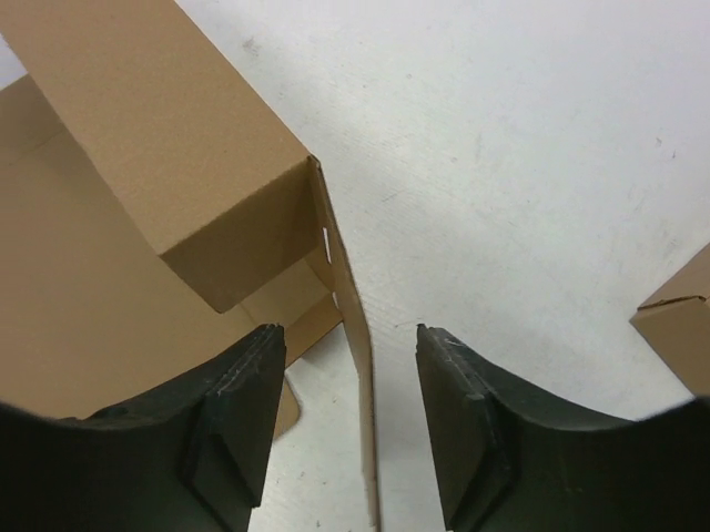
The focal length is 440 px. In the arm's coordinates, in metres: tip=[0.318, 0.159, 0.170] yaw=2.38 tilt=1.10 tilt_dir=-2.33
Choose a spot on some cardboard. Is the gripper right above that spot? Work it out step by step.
Cardboard: at (671, 318)
Where the gripper would land: (348, 344)
Error right in the picture ≈ 0.213 m
Error up in the picture ≈ 0.015 m
Picture right, in the arm's axes = (cos(yaw), sin(yaw)) = (cos(2.38), sin(2.38)) = (-0.724, 0.690)
Picture up, in the arm's axes = (-sin(yaw), cos(yaw)) = (-0.690, -0.724)
Move = error right × picture right + error up × picture up = 0.213 × (-0.724, 0.690) + 0.015 × (-0.690, -0.724) = (-0.165, 0.136) m
New position = tip + move = (0.318, 0.159) + (-0.165, 0.136) = (0.153, 0.295) m
Distance to move = √((-0.165)² + 0.136²) = 0.214 m
Lined up (within 0.02 m)? 0.214 ≥ 0.02, so no
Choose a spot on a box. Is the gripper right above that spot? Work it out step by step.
Box: at (169, 221)
Where the gripper would land: (348, 344)
Error right in the picture ≈ -0.059 m
Error up in the picture ≈ 0.033 m
Picture right, in the arm's axes = (cos(yaw), sin(yaw)) = (cos(2.38), sin(2.38)) = (-0.724, 0.690)
Picture up, in the arm's axes = (-sin(yaw), cos(yaw)) = (-0.690, -0.724)
Move = error right × picture right + error up × picture up = -0.059 × (-0.724, 0.690) + 0.033 × (-0.690, -0.724) = (0.020, -0.065) m
New position = tip + move = (0.318, 0.159) + (0.020, -0.065) = (0.338, 0.094) m
Distance to move = √(0.020² + (-0.065)²) = 0.068 m
Lined up (within 0.02 m)? 0.068 ≥ 0.02, so no
